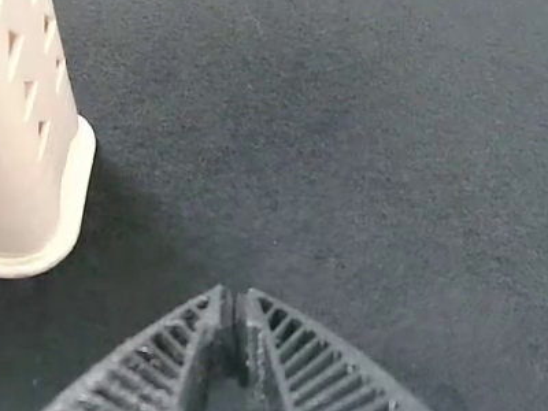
1. Quick one: depth of point [247, 110]?
(a) 53.6 centimetres (b) 36.5 centimetres (c) 78.9 centimetres (d) 24.8 centimetres
(d)
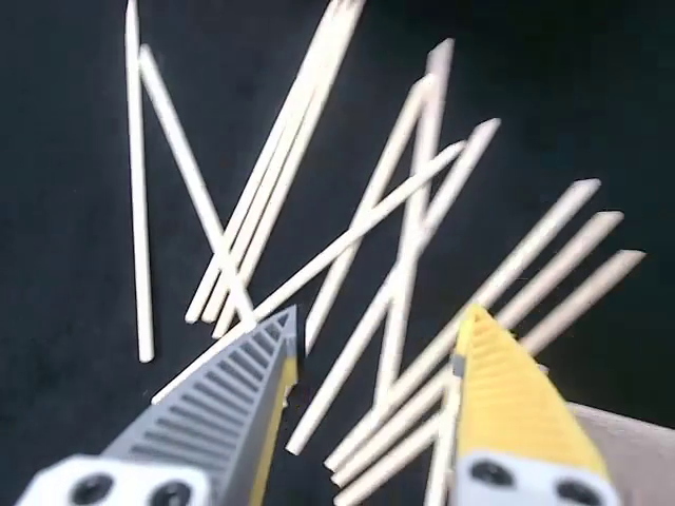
2. Quick one: depth of point [439, 101]?
(a) 25.2 centimetres (b) 16.8 centimetres
(a)
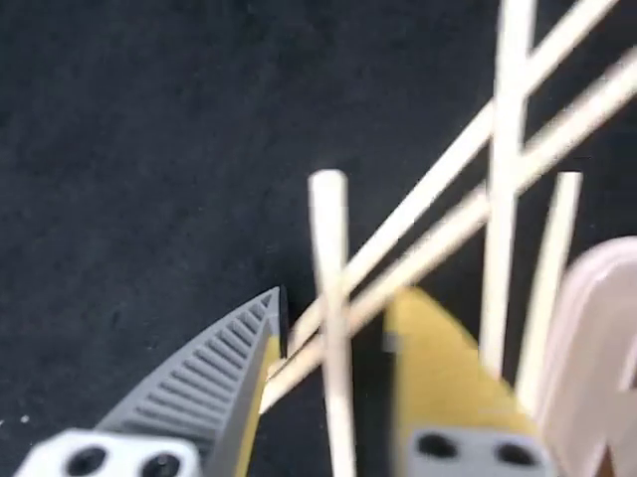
3. Quick one: depth of point [352, 172]?
(a) 3.3 centimetres (b) 6.1 centimetres (c) 21.0 centimetres (d) 11.3 centimetres
(d)
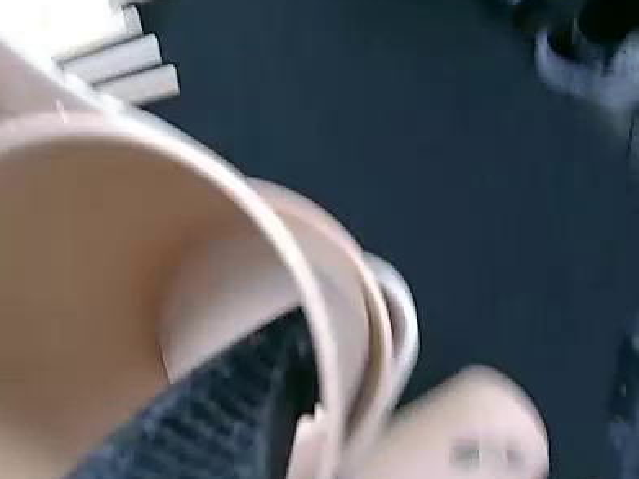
4. Quick one: depth of point [499, 290]?
(a) 37.7 centimetres (b) 9.0 centimetres (c) 18.4 centimetres (d) 77.1 centimetres
(a)
